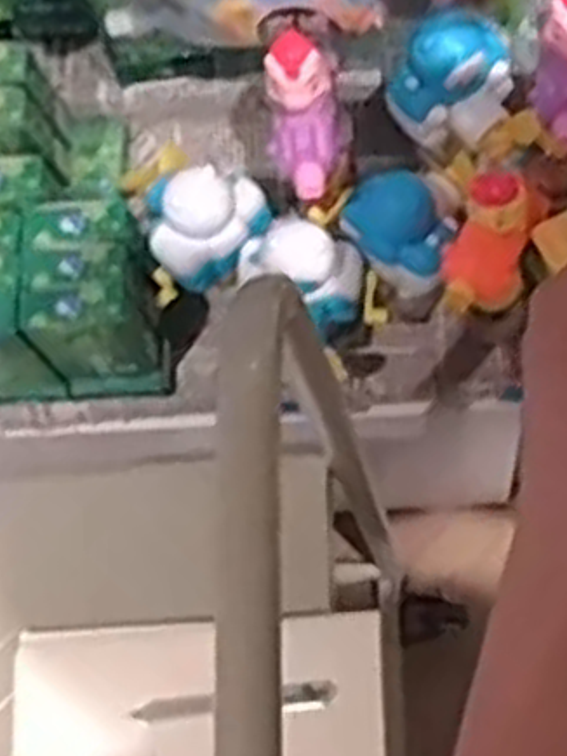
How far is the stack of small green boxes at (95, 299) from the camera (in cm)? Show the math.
Endpoints: (65, 200), (105, 398)
Real size: about 15.3 cm
Size in the image = sqrt((105 - 65)^2 + (398 - 200)^2) = 202 px
Focal length: about 1240 px
Distance = focal length * real size / size in the image = 1240 * 15.3 / 202 = 93.9 cm
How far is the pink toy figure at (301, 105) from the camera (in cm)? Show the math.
Endpoints: (297, 26), (311, 207)
Real size: about 11.8 cm
Size in the image = sqrt((311 - 297)^2 + (207 - 26)^2) = 182 px
Distance = focal length * real size / size in the image = 1240 * 11.8 / 182 = 80.4 cm
